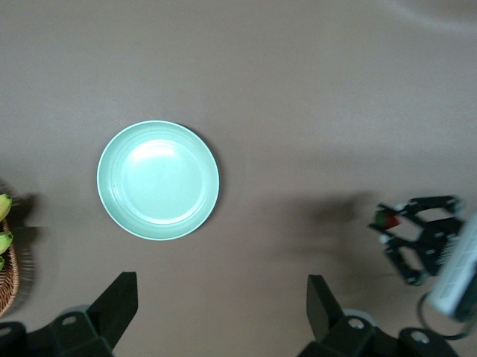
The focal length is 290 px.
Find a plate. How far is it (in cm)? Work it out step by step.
Location: (158, 181)
Opposite edges: (96, 180), (220, 180)
Apparent size = 220 - 96 = 124 px
True size ≈ 20.3 cm
Distance from the camera = focal length · true size / apparent size = 290 · 20.3 / 124 = 47.5 cm
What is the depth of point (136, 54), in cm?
46.5
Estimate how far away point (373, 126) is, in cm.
49.1
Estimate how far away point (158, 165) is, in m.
0.487
